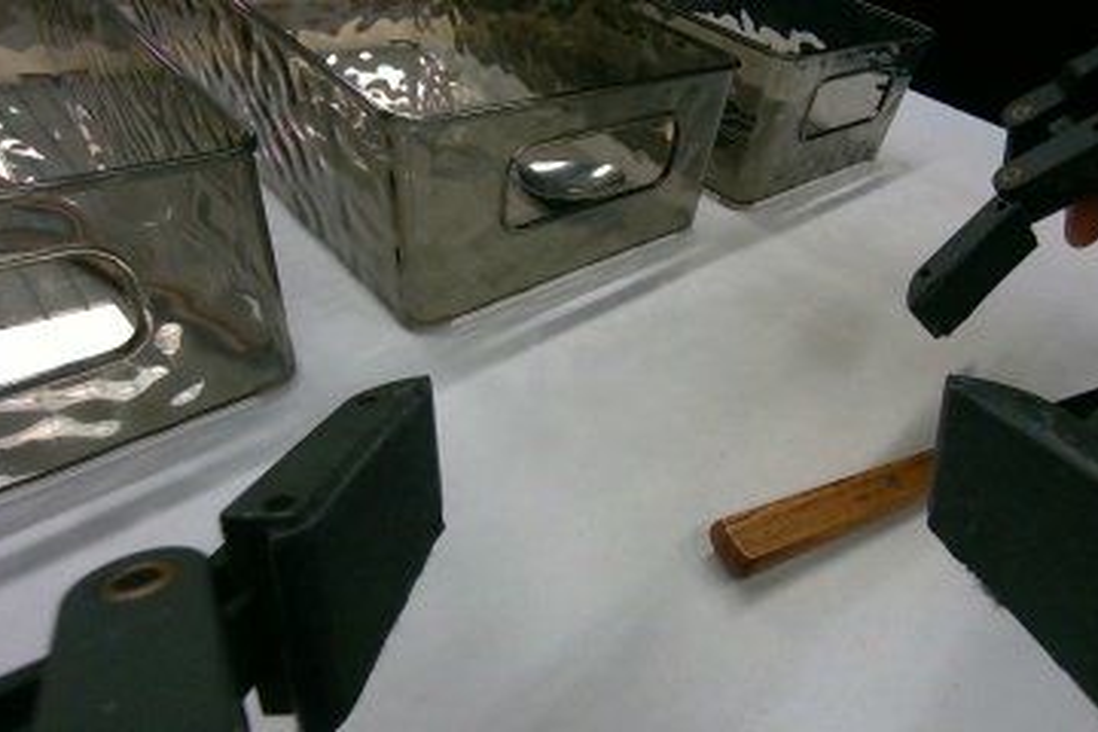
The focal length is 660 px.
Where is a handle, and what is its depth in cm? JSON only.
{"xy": [828, 510], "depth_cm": 18.6}
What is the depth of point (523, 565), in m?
0.17
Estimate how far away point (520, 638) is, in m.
0.16
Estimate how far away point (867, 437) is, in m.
0.23
